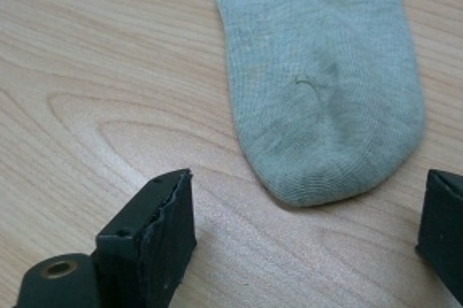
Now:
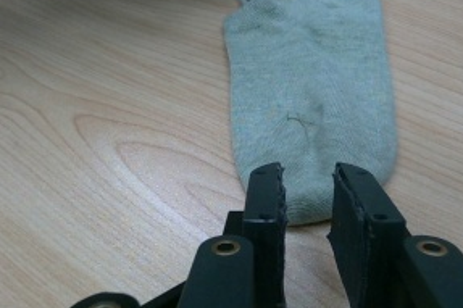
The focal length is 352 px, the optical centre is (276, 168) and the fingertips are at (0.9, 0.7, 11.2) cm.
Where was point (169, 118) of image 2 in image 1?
[158, 91]
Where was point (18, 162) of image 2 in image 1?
out of view
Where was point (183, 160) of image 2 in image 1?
[177, 138]
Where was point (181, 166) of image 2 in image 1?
[176, 146]
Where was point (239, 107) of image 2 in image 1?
[238, 73]
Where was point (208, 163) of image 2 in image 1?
[208, 140]
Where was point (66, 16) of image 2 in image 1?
out of view
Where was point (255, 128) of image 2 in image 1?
[258, 96]
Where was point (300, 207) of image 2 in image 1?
[321, 183]
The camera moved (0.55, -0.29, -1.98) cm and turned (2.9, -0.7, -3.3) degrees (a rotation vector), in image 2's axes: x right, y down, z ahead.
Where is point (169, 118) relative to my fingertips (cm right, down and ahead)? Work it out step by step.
In image 1: (158, 91)
Lens distortion: small
With the camera's turn undone = (158, 91) rotated by (-2.9, 0.7, 3.3) degrees = (168, 103)
Shift in y = 103 - 118 = -15 px
Pixels from centre = 103 - 168 = -65 px
Depth = (focal length · move down - pixels from centre · move ahead) / shift = (352 · (-0.29) - (-65) · (-1.98)) / (-15) = (-102.08 - 128.7) / (-15) = -230.78 / (-15) = 15.4 cm
Right of the camera = (x - centre x) · depth / focal length = (169 - 276) · 15.4 / 352 = -4.7 cm
Down from the camera = (y - centre y) · depth / focal length = (118 - 168) · 15.4 / 352 = -2.2 cm
From the fingertips = (right, down, depth) - fingertips = (-4.7, -2.2, 15.4) - (0.9, 0.7, 11.2) = (-5.6, -2.9, 4.2) cm
Is that point where the fingertips would close? no
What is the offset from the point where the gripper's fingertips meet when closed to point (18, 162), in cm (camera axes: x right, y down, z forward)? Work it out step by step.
In image 1: out of view, so can't triangulate
Depth by eye ≈ 14.7 cm
Right of the camera = (x - centre x) · depth / focal length = (18 - 276) · 14.7 / 352 = -10.8 cm
Down from the camera = (y - centre y) · depth / focal length = (162 - 168) · 14.7 / 352 = -0.3 cm
From the fingertips = (right, down, depth) - fingertips = (-10.8, -0.3, 14.7) - (0.9, 0.7, 11.2) = (-11.7, -1.0, 3.5) cm
Is that point where the fingertips would close? no
